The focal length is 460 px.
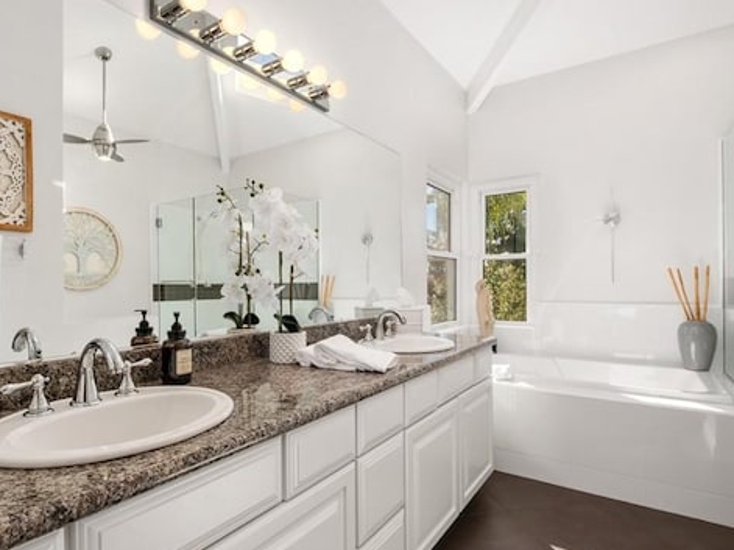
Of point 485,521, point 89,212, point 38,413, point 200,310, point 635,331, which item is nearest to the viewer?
point 38,413

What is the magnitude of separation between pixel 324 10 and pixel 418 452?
2074 millimetres

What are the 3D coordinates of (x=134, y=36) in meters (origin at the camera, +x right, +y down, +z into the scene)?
(-0.72, -0.73, 1.36)

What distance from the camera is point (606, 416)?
2.53 meters

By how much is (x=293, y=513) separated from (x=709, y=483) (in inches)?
88.7

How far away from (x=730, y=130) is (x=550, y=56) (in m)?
1.26

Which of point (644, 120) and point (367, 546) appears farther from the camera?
point (644, 120)

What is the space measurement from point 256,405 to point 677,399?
92.0 inches

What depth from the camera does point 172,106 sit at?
147cm

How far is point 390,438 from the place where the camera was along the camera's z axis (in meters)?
1.48

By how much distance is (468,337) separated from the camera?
259 cm

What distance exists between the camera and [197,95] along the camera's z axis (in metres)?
1.57

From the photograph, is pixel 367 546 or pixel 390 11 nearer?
pixel 367 546

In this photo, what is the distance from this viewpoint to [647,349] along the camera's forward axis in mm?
3397

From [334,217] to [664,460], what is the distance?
207 centimetres

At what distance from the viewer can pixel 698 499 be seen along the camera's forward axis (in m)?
2.32

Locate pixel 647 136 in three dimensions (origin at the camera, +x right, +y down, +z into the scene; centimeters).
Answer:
(200, -99, 345)

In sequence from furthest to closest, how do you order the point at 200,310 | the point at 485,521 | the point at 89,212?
the point at 485,521 → the point at 200,310 → the point at 89,212

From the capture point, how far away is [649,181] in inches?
135

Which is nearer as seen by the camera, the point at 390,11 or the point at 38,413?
the point at 38,413

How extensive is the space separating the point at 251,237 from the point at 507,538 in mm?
1757

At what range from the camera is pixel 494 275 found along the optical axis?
4012 millimetres

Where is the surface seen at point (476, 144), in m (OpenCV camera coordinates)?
(0.93, -1.13, 4.06)
